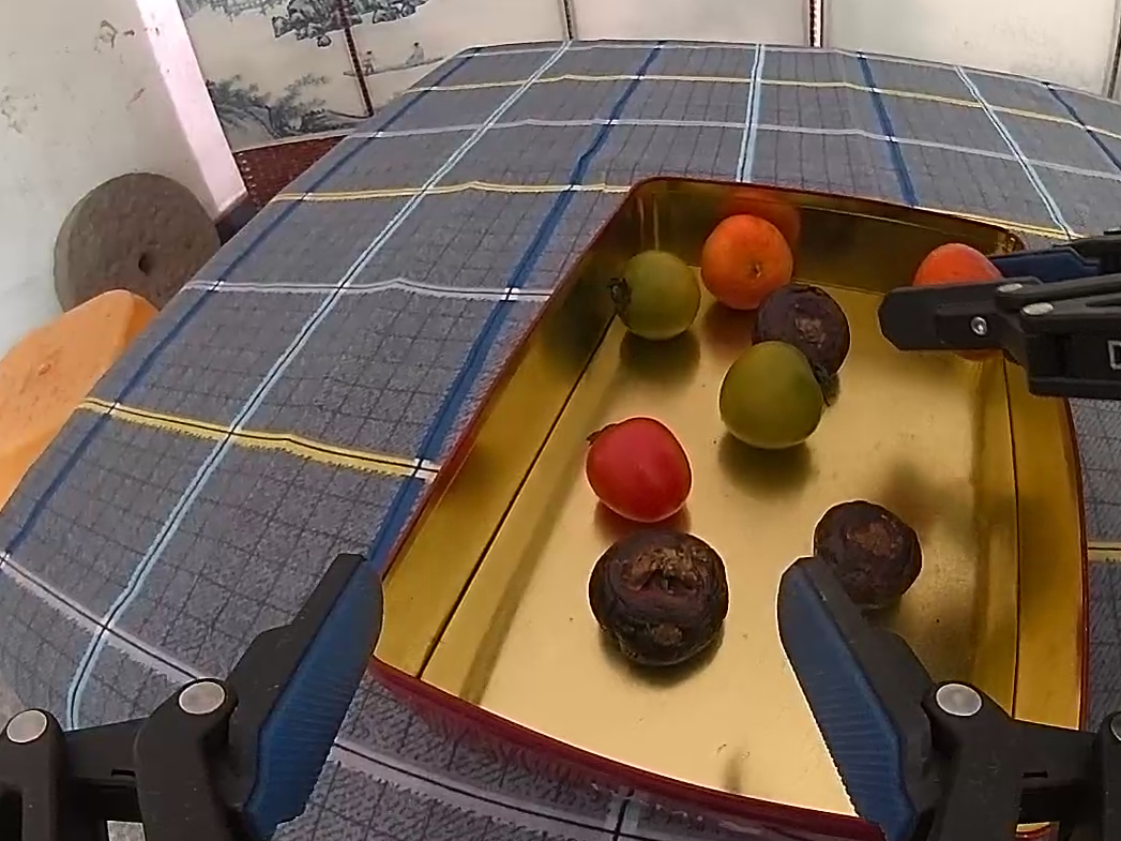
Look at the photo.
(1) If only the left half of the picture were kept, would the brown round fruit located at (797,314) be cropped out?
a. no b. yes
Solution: b.
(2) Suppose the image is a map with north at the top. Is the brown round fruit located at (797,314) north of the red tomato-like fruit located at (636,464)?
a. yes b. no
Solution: a.
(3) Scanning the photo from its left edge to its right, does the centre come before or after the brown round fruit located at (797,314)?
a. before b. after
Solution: a.
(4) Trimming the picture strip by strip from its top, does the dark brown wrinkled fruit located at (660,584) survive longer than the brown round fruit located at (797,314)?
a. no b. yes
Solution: b.
